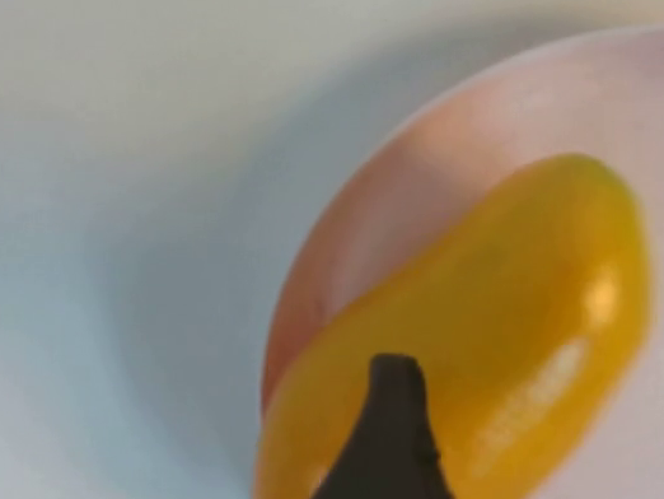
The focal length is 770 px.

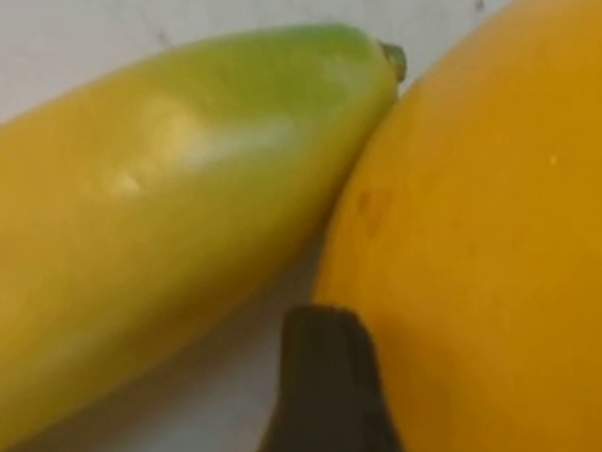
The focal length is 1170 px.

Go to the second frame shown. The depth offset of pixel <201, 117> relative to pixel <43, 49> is -3 centimetres.
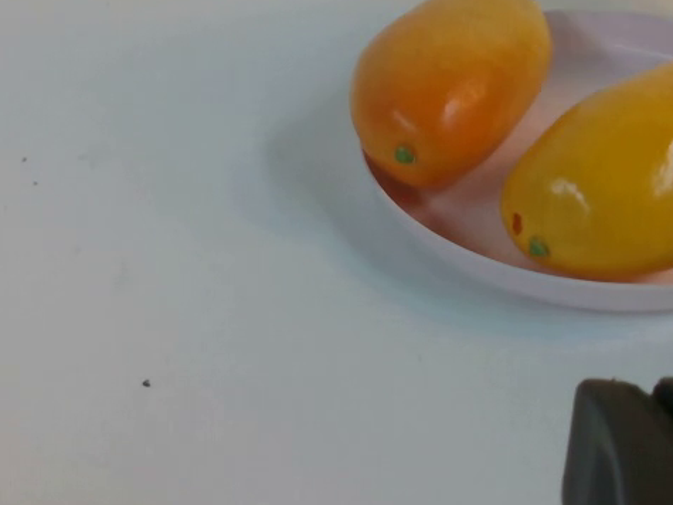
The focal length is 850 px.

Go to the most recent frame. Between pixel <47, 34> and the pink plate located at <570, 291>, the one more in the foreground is the pink plate located at <570, 291>.
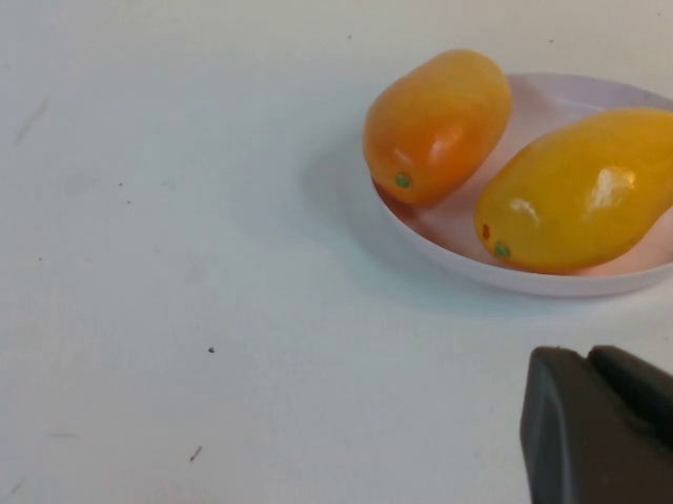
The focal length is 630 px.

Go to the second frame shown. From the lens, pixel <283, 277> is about 16 centimetres away.
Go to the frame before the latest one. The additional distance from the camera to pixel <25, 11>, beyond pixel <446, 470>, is 26 centimetres.
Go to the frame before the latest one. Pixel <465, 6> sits 33 centimetres from the camera.
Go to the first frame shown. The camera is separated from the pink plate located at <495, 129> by 19 centimetres.
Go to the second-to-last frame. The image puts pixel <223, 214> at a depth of 35 centimetres.
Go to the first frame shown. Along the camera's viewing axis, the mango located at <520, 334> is 15 centimetres out.
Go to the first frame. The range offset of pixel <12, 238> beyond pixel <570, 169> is 5 centimetres.
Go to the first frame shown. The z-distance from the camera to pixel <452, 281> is 16 centimetres.
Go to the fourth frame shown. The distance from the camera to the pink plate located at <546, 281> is 27 centimetres.
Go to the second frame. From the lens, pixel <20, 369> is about 12 centimetres away.
